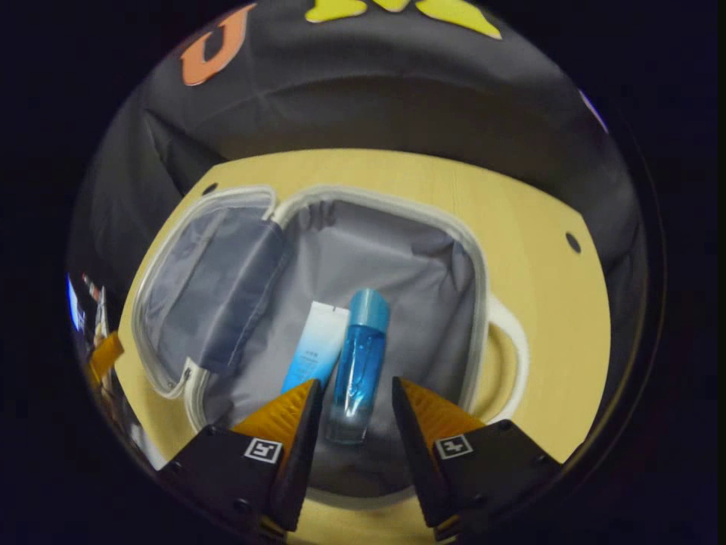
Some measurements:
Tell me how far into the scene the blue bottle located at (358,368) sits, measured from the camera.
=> Approximately 177 millimetres
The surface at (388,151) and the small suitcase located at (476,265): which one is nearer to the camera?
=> The small suitcase located at (476,265)
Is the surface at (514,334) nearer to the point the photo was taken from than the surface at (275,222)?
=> Yes
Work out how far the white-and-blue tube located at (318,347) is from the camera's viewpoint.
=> Approximately 199 millimetres
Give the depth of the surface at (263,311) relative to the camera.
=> Approximately 216 millimetres
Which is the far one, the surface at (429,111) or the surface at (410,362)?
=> The surface at (429,111)
